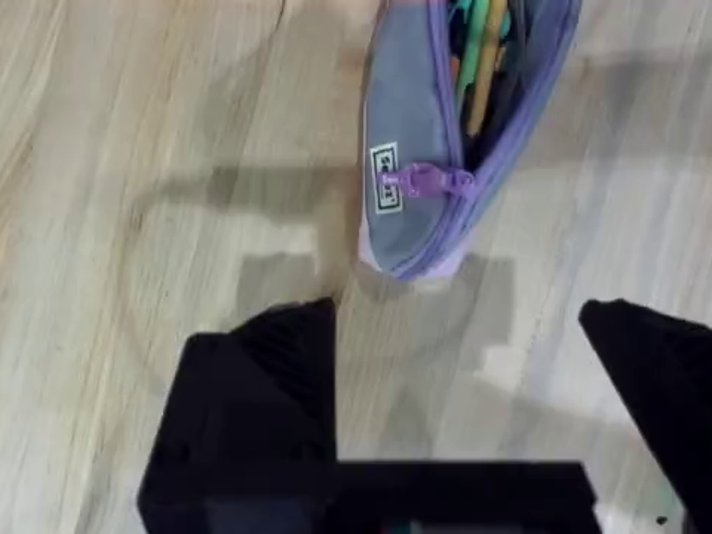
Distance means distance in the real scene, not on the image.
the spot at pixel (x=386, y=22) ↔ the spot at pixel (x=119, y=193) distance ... 20 cm
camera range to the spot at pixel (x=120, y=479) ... 37 cm
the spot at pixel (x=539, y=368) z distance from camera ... 39 cm
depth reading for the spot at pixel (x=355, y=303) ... 38 cm
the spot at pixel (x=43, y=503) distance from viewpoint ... 37 cm
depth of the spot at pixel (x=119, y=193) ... 36 cm
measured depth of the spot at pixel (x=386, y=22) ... 31 cm
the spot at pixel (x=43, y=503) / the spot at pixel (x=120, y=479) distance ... 6 cm
